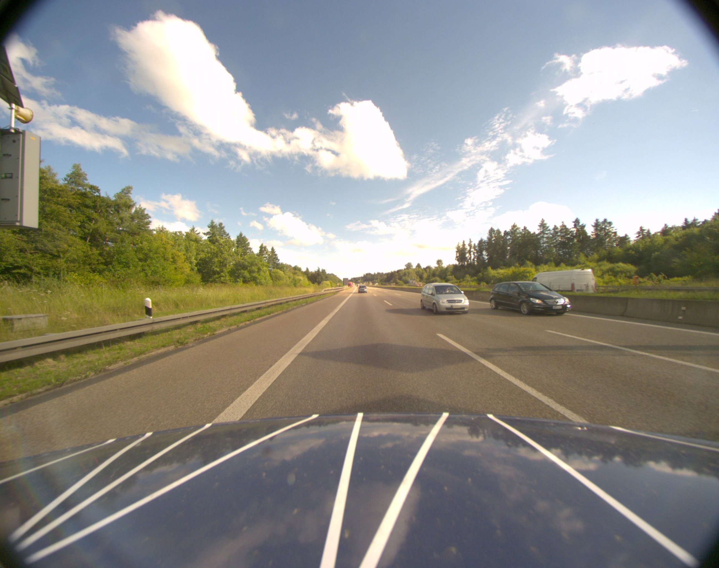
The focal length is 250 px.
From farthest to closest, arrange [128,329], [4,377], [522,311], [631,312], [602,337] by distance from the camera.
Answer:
[522,311] > [631,312] > [602,337] > [128,329] > [4,377]

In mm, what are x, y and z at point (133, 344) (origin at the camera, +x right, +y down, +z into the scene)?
(-5974, 1522, 6623)

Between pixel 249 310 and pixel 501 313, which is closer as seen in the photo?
pixel 249 310

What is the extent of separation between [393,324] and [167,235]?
73.4 meters

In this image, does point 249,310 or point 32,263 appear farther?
point 32,263

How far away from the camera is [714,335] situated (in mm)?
7102

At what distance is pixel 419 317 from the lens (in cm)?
1271

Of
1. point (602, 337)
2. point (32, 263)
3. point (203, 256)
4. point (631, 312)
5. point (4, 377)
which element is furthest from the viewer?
point (203, 256)

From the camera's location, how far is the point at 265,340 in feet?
26.0

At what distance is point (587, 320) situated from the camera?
10.4m

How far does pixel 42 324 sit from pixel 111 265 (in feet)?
139

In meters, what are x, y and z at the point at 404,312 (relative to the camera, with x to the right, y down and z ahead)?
(2.55, 1.50, 14.84)

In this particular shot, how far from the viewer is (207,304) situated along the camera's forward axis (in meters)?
15.6

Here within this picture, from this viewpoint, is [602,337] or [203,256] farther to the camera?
[203,256]

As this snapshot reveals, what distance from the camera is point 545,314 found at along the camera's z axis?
12570mm

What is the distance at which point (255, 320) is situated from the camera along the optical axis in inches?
472

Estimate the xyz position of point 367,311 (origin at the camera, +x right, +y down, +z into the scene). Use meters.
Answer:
(0.39, 1.54, 15.66)

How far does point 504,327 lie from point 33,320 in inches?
558

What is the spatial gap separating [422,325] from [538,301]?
22.7ft

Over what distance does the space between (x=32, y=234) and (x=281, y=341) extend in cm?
596

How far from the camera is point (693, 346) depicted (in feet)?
19.9

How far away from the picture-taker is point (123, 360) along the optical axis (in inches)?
220

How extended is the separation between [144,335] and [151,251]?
55.4 m
